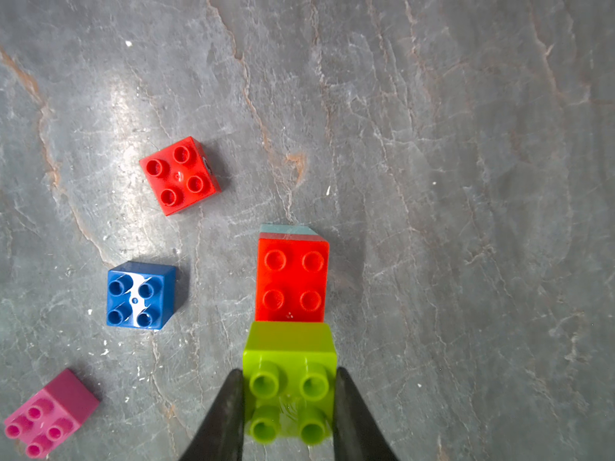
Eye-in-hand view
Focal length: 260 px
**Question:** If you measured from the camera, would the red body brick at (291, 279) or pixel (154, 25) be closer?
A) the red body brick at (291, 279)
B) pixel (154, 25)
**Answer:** A) the red body brick at (291, 279)

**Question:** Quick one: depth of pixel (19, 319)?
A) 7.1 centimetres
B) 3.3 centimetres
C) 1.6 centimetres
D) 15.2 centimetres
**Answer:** D) 15.2 centimetres

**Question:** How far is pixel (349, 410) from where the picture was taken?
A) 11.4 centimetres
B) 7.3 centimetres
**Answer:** B) 7.3 centimetres

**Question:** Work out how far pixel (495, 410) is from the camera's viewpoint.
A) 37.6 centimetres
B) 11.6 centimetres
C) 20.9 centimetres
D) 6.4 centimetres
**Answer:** C) 20.9 centimetres

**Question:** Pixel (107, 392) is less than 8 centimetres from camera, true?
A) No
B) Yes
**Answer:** A) No

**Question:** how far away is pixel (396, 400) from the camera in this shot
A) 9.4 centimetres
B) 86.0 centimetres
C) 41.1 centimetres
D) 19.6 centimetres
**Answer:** D) 19.6 centimetres

